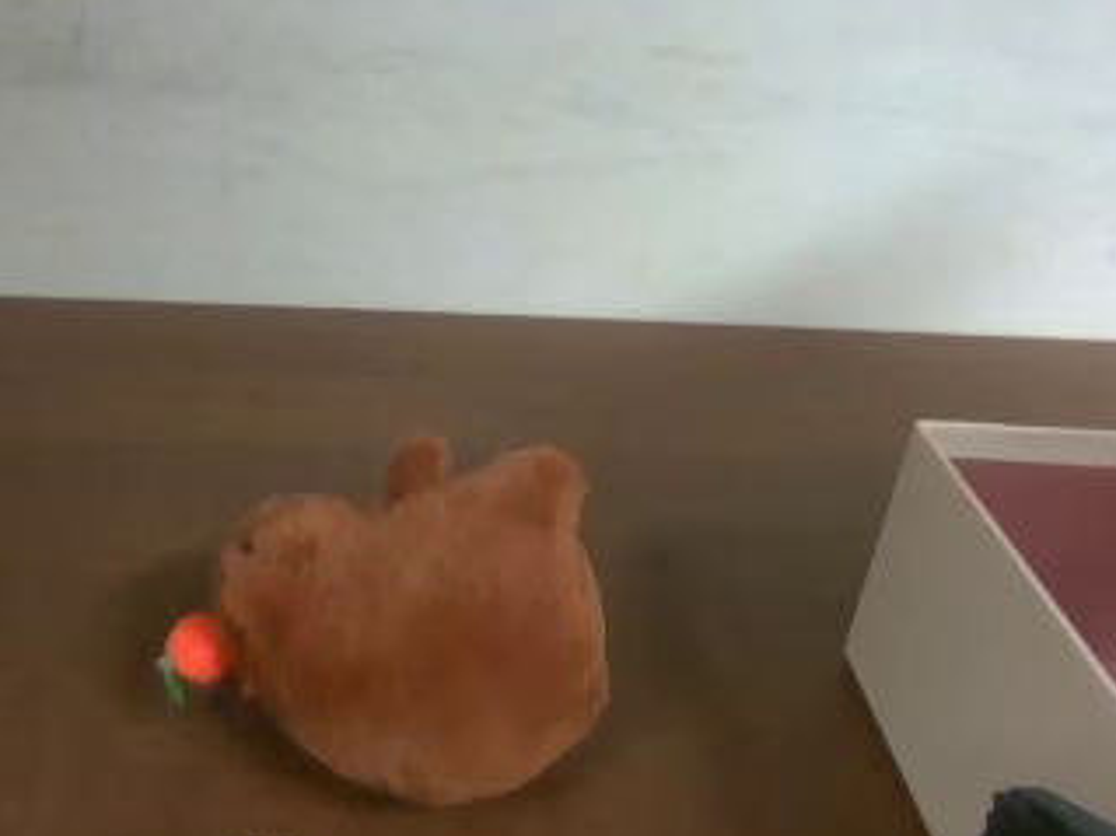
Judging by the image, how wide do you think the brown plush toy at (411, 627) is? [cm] 11.1 cm
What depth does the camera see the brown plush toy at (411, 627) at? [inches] 11.7 in
